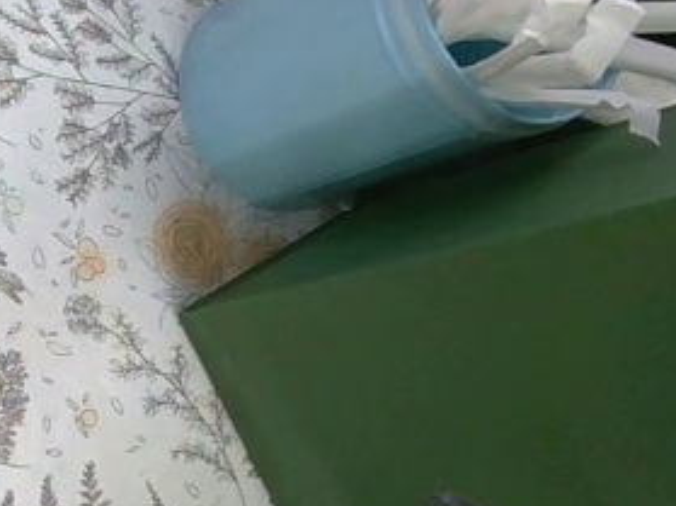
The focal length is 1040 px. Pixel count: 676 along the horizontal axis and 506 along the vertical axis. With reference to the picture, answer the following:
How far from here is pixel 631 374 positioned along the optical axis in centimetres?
28.9

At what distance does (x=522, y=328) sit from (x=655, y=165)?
2.17 inches

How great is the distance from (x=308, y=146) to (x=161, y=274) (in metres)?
0.087

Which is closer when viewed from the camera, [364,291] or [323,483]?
[364,291]

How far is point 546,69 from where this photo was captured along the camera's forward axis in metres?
0.342

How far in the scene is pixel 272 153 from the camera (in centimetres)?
44.8

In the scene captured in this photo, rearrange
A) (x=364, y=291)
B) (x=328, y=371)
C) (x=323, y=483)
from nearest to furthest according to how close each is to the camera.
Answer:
(x=364, y=291) → (x=328, y=371) → (x=323, y=483)

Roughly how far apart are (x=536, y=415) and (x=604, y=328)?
1.69 inches

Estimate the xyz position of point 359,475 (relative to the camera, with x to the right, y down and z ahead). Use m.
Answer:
(0.008, 0.086, 0.405)

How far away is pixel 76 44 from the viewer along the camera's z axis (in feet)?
1.474

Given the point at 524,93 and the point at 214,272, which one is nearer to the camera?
the point at 524,93

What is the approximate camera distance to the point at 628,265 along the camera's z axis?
27.8 cm

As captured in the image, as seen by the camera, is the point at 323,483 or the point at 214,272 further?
the point at 214,272

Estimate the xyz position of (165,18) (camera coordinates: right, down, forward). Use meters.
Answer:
(-0.079, -0.106, 0.479)

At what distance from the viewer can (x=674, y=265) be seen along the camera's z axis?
0.268 metres

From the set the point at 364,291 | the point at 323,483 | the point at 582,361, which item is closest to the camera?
the point at 582,361

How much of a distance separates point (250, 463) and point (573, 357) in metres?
0.208

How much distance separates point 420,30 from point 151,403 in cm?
19.3

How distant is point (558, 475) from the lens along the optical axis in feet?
1.064

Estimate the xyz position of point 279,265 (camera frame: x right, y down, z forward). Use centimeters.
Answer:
(-2.5, 0.6, 43.9)

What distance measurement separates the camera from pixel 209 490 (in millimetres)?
455

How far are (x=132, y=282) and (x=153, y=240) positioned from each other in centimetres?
2.2

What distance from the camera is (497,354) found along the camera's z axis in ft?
1.057
